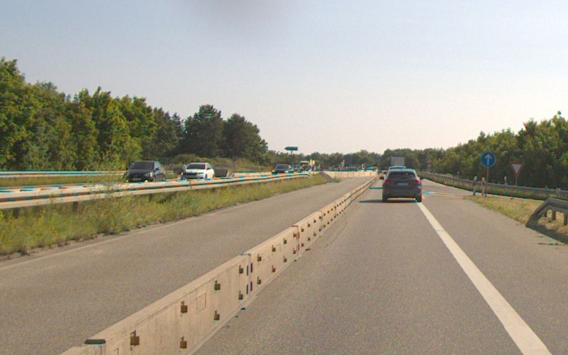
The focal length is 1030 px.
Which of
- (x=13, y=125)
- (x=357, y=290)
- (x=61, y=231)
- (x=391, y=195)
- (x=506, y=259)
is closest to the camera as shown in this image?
(x=357, y=290)

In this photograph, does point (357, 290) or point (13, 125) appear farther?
point (13, 125)

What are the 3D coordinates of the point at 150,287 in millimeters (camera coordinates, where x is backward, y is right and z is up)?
(-13410, -1673, -1318)

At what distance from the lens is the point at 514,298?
39.5ft

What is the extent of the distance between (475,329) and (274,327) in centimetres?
194

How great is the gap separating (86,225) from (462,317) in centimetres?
1371

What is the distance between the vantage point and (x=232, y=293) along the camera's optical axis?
1038 cm

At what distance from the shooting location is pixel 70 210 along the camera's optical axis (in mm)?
27128

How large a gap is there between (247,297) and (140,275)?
4.34 m

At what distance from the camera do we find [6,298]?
12509mm

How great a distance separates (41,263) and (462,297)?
7721mm

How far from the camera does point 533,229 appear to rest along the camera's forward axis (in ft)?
84.3

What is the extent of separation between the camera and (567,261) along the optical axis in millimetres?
16875

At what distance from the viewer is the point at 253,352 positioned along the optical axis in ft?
28.3

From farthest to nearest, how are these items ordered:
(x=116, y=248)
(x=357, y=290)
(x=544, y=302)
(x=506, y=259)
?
1. (x=116, y=248)
2. (x=506, y=259)
3. (x=357, y=290)
4. (x=544, y=302)

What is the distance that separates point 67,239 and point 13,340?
11381 millimetres

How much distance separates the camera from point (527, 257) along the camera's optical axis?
58.1 ft

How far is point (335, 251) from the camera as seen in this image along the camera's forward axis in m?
19.0

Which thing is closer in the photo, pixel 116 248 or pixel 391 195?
pixel 116 248

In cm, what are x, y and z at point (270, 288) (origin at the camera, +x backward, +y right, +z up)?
(-1327, -16, -133)

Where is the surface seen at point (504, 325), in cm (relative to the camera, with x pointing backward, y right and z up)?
(-994, 214, -138)

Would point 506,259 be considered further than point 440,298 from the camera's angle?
Yes

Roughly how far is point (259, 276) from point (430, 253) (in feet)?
22.1
